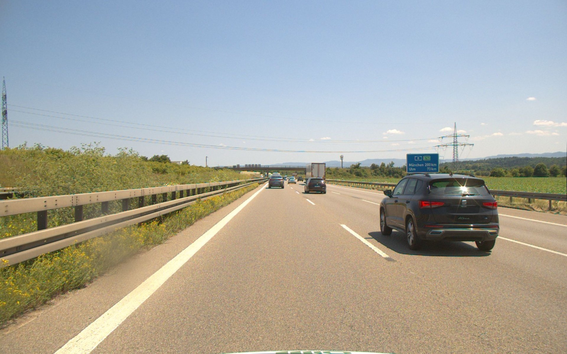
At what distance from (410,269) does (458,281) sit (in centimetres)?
104

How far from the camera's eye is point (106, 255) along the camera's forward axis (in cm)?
743

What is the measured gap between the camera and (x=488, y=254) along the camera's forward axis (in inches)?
375

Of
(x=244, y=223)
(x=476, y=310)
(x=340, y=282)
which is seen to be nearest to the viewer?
(x=476, y=310)

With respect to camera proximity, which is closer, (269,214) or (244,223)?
(244,223)

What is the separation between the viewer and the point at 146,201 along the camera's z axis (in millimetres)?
13231

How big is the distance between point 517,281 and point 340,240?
4.83 m

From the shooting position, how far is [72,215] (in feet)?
31.8

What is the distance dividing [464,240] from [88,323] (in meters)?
6.01

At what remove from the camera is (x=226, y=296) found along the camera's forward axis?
19.7 feet

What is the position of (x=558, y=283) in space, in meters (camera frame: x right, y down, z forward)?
(3.96, 1.53, 6.99)

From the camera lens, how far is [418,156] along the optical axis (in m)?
52.3

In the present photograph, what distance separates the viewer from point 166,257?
878 cm

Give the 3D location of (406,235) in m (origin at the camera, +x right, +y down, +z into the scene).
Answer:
(2.78, 1.38, 11.22)

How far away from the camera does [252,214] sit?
60.5ft

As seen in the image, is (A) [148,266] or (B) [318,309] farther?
(A) [148,266]

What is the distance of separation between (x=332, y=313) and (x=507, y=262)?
195 inches

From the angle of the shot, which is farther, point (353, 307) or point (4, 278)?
point (353, 307)

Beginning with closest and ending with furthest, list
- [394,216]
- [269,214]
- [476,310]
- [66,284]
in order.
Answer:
[476,310], [66,284], [394,216], [269,214]

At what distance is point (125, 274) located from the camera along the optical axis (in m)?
7.27

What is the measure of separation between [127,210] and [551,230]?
470 inches

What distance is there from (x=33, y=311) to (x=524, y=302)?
18.8 feet

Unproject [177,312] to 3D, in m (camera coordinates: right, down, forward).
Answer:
(-1.24, 1.47, 5.30)
